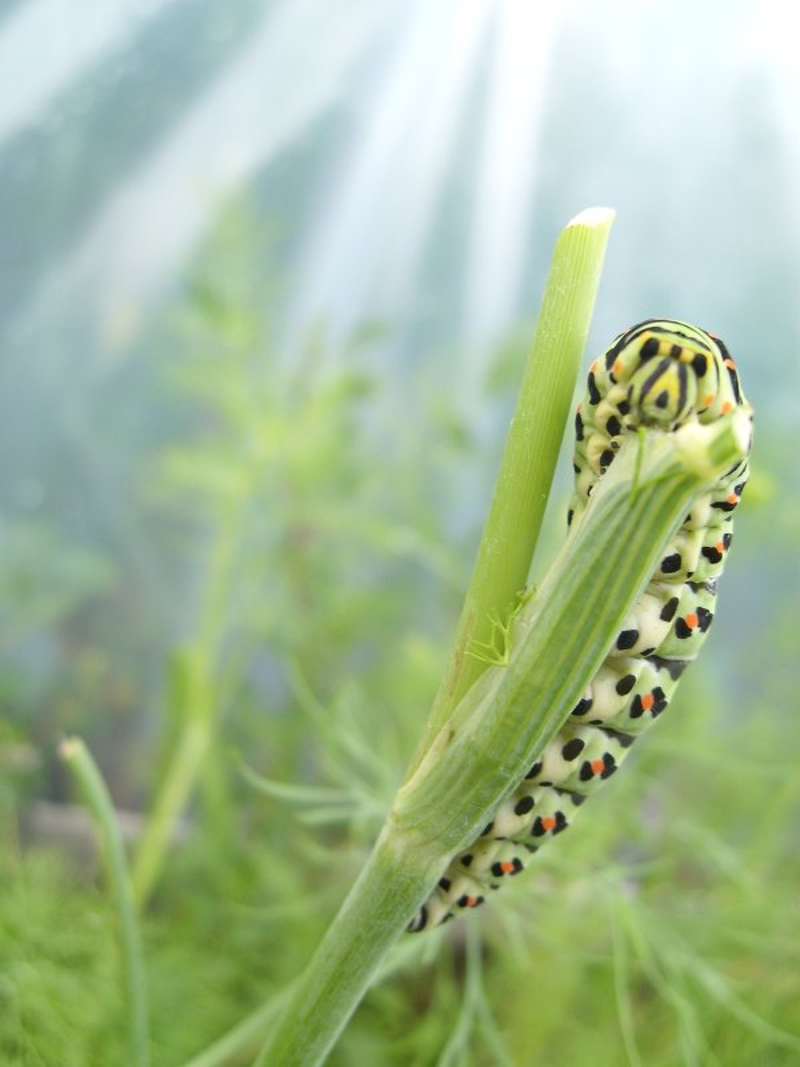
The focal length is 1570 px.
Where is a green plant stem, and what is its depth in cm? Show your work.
Location: (528, 452)
Endpoints: (408, 772), (600, 208)
Span in the image = sqrt((600 - 408)**2 + (772 - 208)**2) = 596 px
Actual span ~ 3.3 cm
Depth = focal length * actual span / span in the image = 1570 * 3.3 / 596 = 8.7 cm
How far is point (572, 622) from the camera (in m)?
0.085
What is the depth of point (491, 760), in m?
0.089
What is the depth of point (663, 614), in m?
0.100
